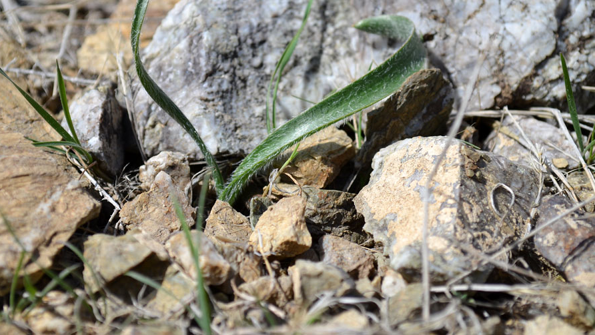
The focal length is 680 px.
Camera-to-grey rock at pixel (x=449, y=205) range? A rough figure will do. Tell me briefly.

20 cm, roughly.

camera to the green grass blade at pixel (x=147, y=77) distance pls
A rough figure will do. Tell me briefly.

Close to 22 cm.

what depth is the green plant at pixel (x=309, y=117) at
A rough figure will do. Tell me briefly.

23 cm or so.

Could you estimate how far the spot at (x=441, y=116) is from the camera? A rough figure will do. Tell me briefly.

Looks like 25 cm.

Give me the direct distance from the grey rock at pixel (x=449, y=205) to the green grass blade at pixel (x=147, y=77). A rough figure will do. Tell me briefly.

Roughly 10 cm in a straight line.

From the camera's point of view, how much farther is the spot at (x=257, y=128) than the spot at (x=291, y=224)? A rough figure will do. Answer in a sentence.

That's about 4 cm.

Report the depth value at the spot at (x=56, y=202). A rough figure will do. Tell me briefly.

21 cm from the camera.

